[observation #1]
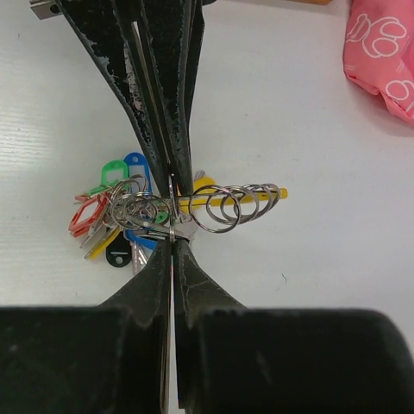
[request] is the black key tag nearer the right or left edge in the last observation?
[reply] left
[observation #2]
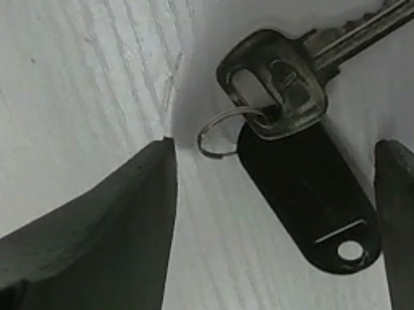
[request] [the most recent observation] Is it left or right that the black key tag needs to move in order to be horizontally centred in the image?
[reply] left
